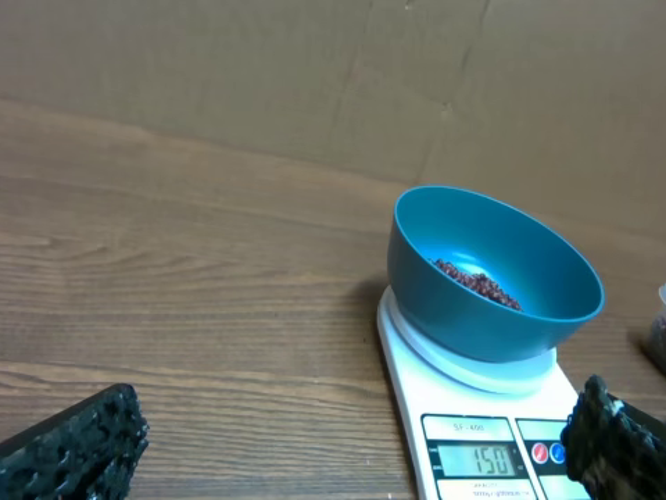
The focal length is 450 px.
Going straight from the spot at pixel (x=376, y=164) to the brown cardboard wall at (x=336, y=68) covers 145 millimetres.
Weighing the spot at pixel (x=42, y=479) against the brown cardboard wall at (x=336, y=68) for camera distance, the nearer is the spot at pixel (x=42, y=479).
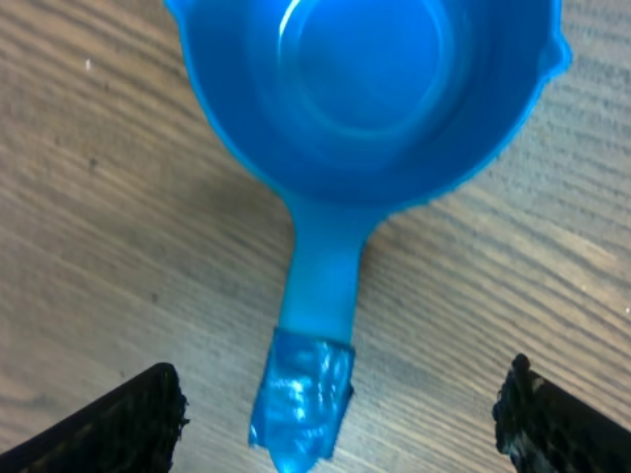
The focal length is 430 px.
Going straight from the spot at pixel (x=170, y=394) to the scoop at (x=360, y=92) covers 108 millimetres.
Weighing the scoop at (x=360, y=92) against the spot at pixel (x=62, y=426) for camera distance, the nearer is the spot at pixel (x=62, y=426).
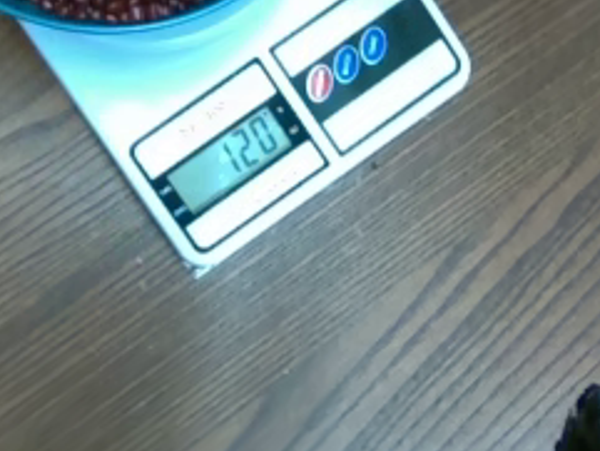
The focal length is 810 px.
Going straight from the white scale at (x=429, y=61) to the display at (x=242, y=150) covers 91 millimetres.
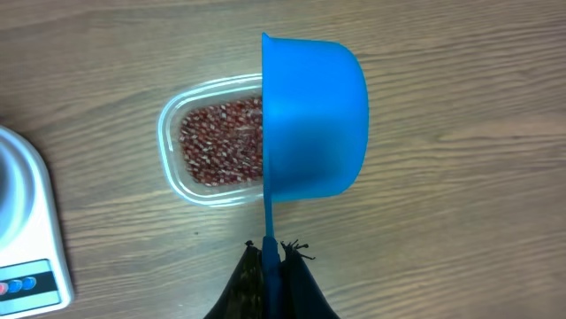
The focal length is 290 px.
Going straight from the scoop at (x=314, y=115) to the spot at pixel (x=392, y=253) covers 334 millimetres.
